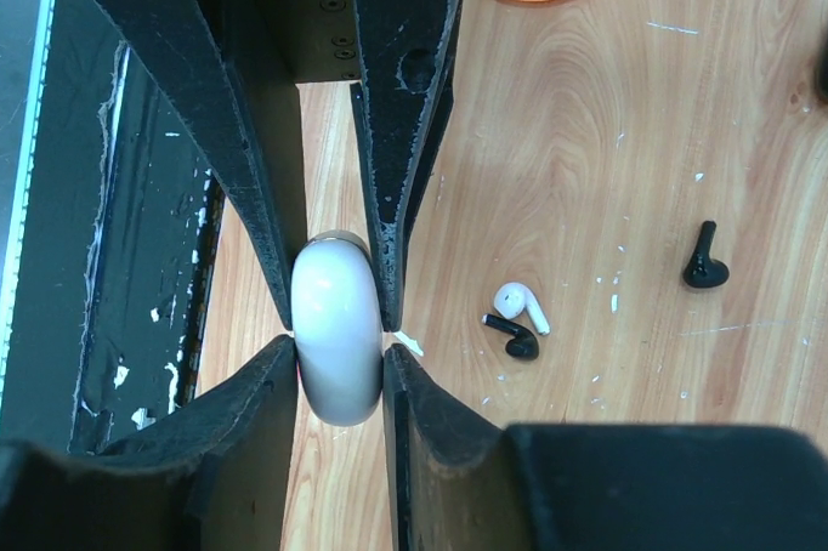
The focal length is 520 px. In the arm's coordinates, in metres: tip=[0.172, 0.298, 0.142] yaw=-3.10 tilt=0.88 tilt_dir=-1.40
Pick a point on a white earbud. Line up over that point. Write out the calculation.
White earbud: pixel (514, 297)
Spot straight below the gripper: (339, 351)
Offset right in the picture ≈ 0.062 m
Offset up in the picture ≈ 0.011 m
Picture right, in the arm's axes = (cos(yaw), sin(yaw)) = (cos(-3.10), sin(-3.10)) = (-0.999, -0.042)
Picture up, in the arm's axes = (-sin(yaw), cos(yaw)) = (0.042, -0.999)
Move = offset right * picture right + offset up * picture up = 0.062 * (-0.999, -0.042) + 0.011 * (0.042, -0.999) = (-0.061, -0.014) m
New position = tip + move = (0.172, 0.298) + (-0.061, -0.014) = (0.111, 0.284) m
Distance to move = sqrt((-0.061)^2 + (-0.014)^2) = 0.063 m
Lined up to begin with (within 0.02 m)? 0.063 >= 0.02, so no
